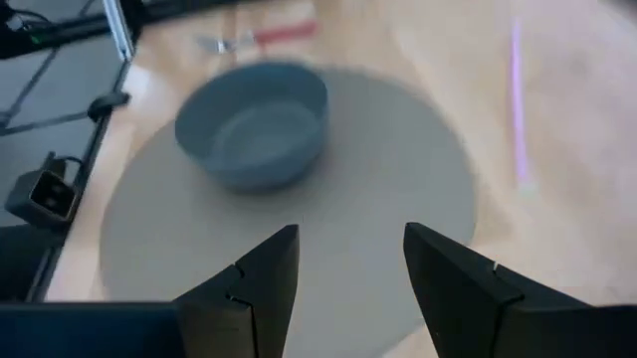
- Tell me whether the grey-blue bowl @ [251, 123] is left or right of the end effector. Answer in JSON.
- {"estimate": "left"}
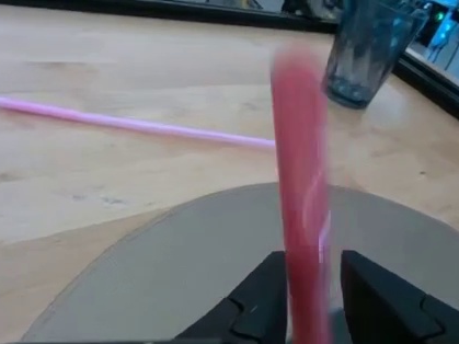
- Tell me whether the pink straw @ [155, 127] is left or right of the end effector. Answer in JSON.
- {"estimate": "left"}
